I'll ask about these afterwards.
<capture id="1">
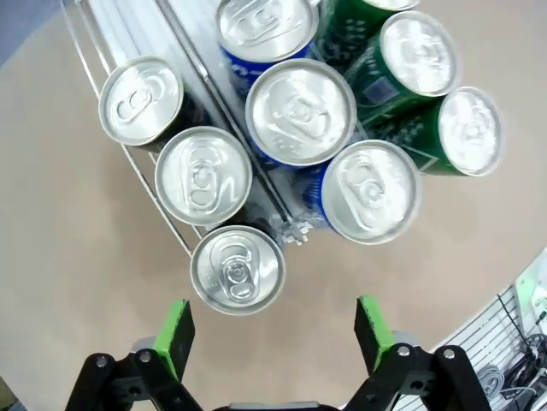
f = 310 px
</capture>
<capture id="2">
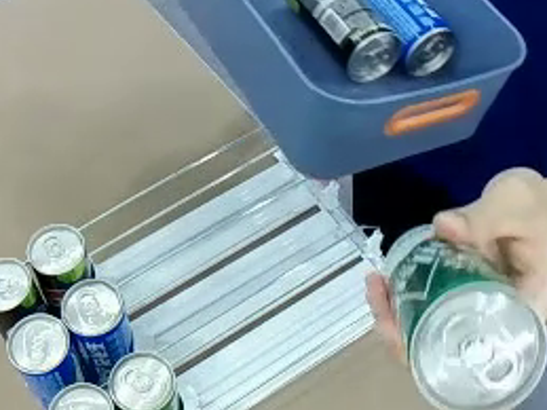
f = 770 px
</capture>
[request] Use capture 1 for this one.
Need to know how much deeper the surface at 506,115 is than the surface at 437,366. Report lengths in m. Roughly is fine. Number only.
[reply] 0.21
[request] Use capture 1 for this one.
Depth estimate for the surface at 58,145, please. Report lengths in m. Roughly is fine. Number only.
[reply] 0.27
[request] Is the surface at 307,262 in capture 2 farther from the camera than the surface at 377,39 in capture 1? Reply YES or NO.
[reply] YES.
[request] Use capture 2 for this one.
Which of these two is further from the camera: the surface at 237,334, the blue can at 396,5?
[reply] surface at 237,334
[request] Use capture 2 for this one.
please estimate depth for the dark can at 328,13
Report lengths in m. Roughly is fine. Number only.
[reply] 0.61
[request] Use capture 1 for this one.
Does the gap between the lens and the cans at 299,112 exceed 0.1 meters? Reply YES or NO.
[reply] YES.
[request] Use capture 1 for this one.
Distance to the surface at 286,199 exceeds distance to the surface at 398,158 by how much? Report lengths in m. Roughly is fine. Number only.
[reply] 0.13
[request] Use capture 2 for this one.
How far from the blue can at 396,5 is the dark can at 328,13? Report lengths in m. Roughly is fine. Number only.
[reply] 0.06
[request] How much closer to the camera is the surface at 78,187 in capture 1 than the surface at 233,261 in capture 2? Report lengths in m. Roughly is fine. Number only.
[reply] 0.51
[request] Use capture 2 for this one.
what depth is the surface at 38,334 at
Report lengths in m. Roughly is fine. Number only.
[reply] 0.58
